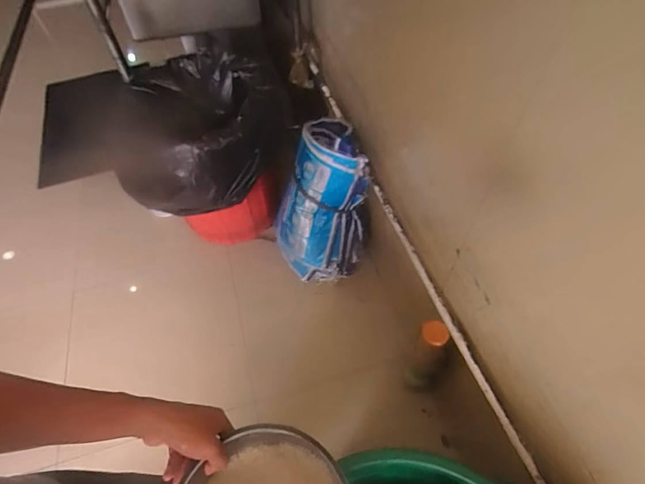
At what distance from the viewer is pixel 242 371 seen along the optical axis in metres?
1.334

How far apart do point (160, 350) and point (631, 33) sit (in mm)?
1958

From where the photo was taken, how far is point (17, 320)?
141.0 cm

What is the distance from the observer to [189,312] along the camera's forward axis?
1427mm

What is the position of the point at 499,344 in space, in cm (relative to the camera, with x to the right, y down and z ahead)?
(33.6, 19.5, 72.7)

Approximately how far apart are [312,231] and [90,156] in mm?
977

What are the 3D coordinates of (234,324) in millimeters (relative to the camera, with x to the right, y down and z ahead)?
(-327, 308, 1425)

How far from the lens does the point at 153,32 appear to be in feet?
4.511

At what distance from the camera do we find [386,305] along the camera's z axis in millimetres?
1339

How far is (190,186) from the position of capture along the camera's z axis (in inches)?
43.35

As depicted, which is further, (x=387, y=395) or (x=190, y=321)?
(x=190, y=321)

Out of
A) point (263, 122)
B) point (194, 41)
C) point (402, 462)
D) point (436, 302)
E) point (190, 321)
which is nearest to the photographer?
point (402, 462)

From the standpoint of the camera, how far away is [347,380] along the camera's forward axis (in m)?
1.222

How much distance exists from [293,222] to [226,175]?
10.04 inches

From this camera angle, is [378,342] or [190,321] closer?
[378,342]

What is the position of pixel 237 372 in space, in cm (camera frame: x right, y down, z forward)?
(-29.5, 45.5, 133.2)

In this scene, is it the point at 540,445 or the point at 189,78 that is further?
the point at 189,78

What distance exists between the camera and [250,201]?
135.7cm

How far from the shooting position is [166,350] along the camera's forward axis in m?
1.360

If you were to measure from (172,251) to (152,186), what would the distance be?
0.391 metres

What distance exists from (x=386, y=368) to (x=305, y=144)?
2.375 ft

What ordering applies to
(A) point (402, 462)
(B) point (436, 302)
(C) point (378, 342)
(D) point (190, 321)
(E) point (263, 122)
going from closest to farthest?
(A) point (402, 462) < (B) point (436, 302) < (E) point (263, 122) < (C) point (378, 342) < (D) point (190, 321)

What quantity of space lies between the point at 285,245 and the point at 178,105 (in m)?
0.600
